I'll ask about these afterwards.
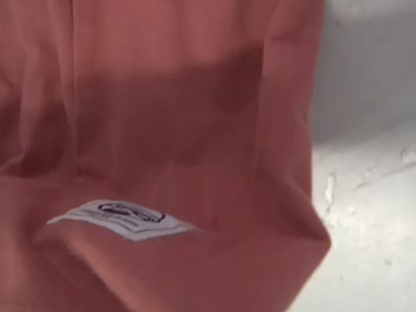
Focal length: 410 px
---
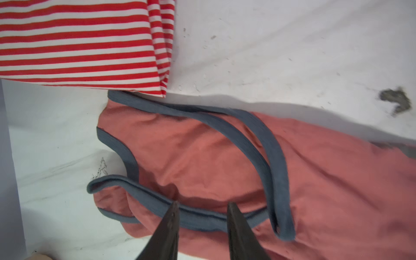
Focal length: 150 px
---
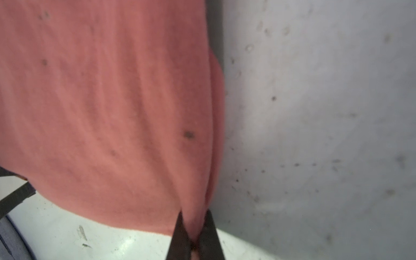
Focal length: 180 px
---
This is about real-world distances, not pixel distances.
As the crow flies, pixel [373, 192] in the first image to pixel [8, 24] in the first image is 19 cm.
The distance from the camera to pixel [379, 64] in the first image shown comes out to 15 cm.
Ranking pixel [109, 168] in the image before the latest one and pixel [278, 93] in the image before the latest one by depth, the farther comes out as pixel [109, 168] in the image before the latest one.
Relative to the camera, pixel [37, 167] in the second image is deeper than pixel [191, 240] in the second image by 6 cm.
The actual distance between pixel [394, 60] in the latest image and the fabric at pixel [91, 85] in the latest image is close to 10 cm.
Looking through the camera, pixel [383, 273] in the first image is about 17 cm away.
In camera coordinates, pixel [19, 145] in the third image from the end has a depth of 22 cm.
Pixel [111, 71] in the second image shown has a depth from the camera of 15 cm.
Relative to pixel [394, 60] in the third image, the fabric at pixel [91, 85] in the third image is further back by 2 cm.
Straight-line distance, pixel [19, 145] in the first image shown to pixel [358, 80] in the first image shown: 17 cm.
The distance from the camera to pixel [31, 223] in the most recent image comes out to 28 cm.
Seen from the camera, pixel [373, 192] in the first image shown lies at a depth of 17 cm.
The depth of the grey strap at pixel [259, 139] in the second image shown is 15 cm.
